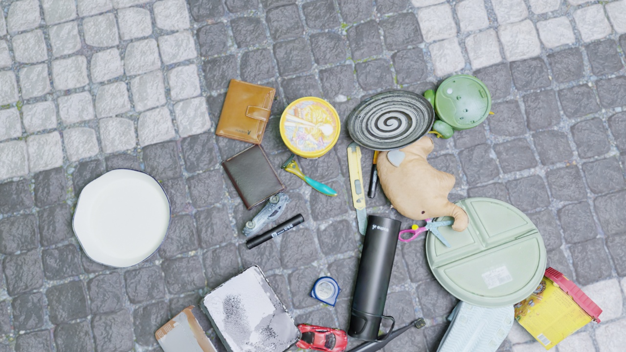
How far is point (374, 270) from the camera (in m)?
0.869
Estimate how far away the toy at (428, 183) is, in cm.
91.1
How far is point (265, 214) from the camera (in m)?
0.915
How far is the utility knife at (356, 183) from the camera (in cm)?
95.9
